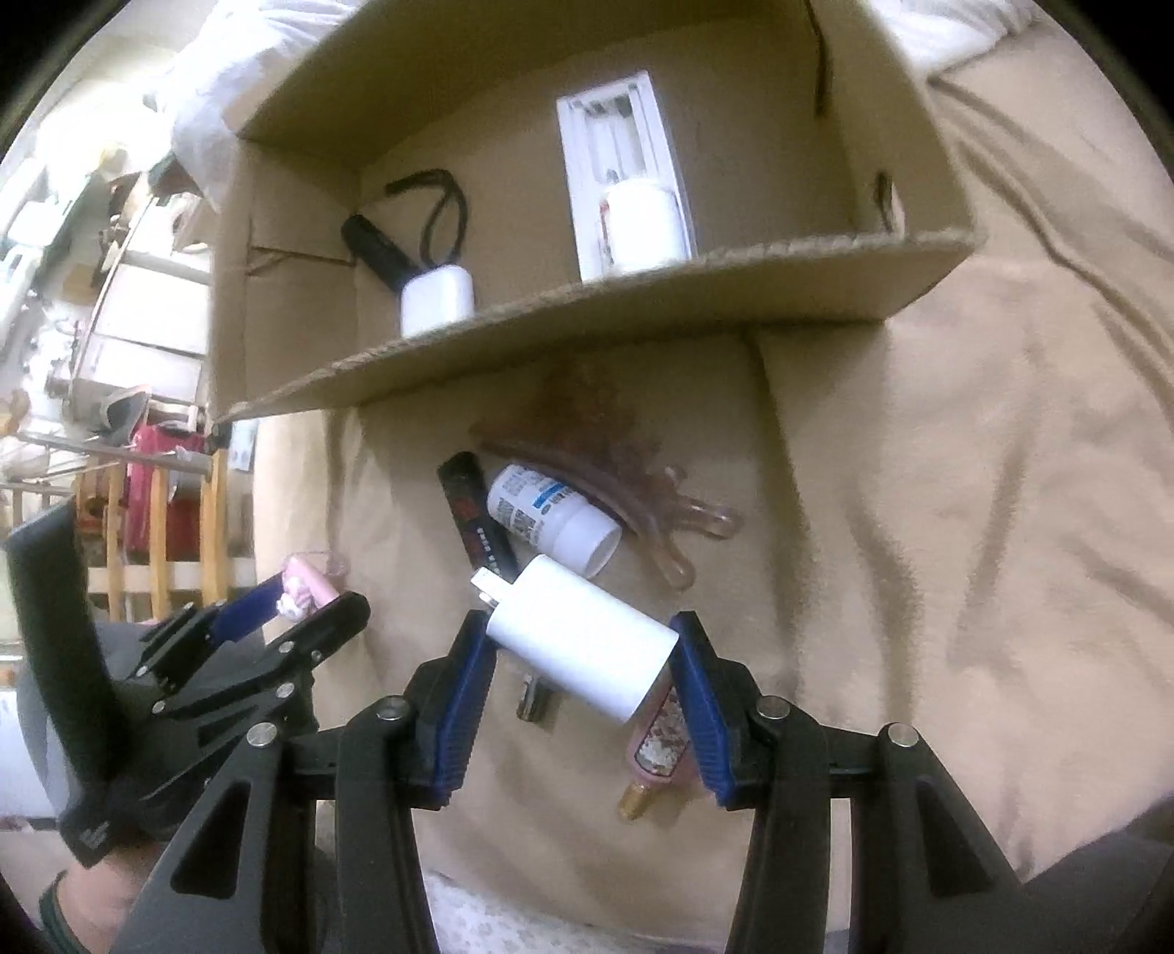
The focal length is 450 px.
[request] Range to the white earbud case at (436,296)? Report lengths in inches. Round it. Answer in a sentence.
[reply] The white earbud case at (436,296) has a depth from the camera of 7 inches.
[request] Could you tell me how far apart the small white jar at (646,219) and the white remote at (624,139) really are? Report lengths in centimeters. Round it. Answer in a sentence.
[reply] As the crow flies, the small white jar at (646,219) to the white remote at (624,139) is 6 centimeters.
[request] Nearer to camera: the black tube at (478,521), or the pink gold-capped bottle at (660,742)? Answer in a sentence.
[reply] Looking at the black tube at (478,521) and the pink gold-capped bottle at (660,742), what sits nearer the lens is the pink gold-capped bottle.
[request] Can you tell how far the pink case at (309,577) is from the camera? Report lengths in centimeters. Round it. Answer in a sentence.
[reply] The range from the camera to the pink case at (309,577) is 18 centimeters.
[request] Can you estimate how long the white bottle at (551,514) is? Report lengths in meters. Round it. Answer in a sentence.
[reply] Tip to tip, the white bottle at (551,514) measures about 0.05 meters.
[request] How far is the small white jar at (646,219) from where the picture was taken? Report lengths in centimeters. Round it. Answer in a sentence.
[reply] The small white jar at (646,219) has a depth from the camera of 12 centimeters.
